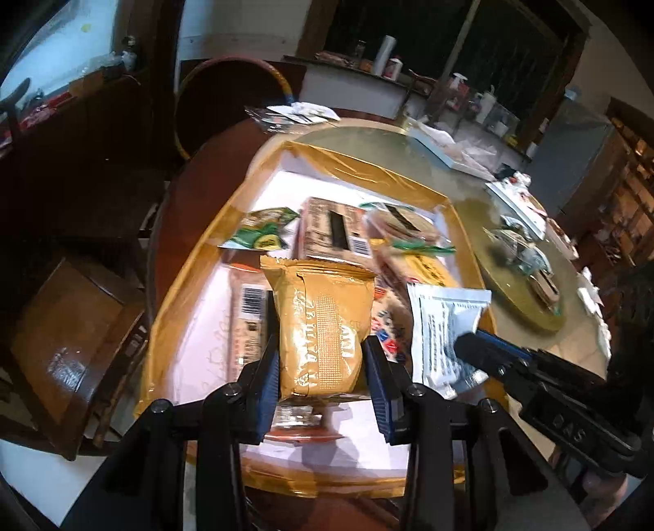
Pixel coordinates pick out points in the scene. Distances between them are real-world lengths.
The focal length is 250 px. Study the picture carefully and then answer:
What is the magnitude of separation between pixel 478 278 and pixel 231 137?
1.502 ft

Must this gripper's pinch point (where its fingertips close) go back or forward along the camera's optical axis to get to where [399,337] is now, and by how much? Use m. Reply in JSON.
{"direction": "forward", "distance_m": 0.032}

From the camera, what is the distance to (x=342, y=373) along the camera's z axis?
0.334ft

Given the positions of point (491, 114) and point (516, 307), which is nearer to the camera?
point (516, 307)

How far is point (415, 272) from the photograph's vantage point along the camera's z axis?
7.83 inches

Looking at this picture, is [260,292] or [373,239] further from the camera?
[373,239]

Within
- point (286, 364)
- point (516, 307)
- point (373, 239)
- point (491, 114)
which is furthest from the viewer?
point (491, 114)

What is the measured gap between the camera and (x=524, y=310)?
0.287m

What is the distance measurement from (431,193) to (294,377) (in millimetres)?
287

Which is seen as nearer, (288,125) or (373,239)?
(373,239)

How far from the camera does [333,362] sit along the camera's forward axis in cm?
10.3

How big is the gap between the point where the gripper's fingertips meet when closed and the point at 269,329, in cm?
3.1

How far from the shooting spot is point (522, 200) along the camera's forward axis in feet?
1.835

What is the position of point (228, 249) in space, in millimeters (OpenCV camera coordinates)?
(-72, -20, 179)

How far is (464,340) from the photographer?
13.4 cm

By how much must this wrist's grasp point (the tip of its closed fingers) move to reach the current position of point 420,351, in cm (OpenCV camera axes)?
(5.7, 1.0, 0.7)

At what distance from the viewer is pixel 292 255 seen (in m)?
0.177

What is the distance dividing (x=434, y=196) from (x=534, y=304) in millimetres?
254

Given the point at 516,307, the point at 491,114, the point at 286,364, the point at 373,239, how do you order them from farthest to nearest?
the point at 491,114 > the point at 516,307 > the point at 373,239 > the point at 286,364

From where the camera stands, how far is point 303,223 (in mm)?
198

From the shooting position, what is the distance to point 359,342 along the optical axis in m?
0.110

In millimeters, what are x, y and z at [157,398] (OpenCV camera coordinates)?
(-81, 60, 93)

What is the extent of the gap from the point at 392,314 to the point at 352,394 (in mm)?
83

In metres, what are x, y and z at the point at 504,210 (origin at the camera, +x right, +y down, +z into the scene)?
(0.478, -0.176, 0.527)

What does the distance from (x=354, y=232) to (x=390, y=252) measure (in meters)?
0.036

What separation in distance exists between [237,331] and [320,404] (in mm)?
60

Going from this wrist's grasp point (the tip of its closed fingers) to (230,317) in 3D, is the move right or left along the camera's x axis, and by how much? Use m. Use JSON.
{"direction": "left", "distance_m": 0.061}
